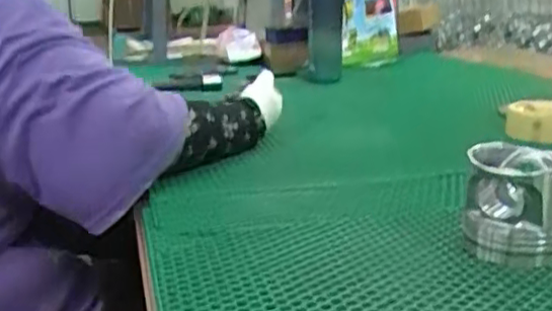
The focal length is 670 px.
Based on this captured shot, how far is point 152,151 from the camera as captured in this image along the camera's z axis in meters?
0.810

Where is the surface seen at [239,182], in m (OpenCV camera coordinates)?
(-0.041, 0.031, 0.757)

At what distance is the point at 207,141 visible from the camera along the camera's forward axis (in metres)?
0.839

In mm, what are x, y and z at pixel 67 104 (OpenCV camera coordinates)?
(-220, -53, 707)

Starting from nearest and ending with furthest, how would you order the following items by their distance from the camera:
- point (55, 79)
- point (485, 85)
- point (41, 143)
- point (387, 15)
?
point (55, 79), point (41, 143), point (485, 85), point (387, 15)

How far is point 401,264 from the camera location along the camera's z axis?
28.44 inches

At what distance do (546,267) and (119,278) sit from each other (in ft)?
1.675

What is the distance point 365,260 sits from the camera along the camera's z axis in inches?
28.54

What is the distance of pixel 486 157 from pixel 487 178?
0.065m

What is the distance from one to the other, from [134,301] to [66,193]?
166mm

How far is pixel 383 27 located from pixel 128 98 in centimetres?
108.0

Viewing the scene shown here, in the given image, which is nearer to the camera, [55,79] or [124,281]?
[55,79]

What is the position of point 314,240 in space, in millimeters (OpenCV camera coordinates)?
(41, 90, 706)

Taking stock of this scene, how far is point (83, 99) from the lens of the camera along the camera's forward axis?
70.0 centimetres

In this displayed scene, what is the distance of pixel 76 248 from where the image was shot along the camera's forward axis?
82.1 cm

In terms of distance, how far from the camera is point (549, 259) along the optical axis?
58.5cm

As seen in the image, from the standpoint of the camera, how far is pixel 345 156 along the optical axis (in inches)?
49.26

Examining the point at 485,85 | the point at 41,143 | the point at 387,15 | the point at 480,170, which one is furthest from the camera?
the point at 387,15

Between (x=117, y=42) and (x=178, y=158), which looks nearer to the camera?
(x=178, y=158)

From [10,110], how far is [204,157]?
231 mm

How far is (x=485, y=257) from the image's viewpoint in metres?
0.604

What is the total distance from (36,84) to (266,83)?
36.2 centimetres

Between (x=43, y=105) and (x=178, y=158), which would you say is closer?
(x=43, y=105)
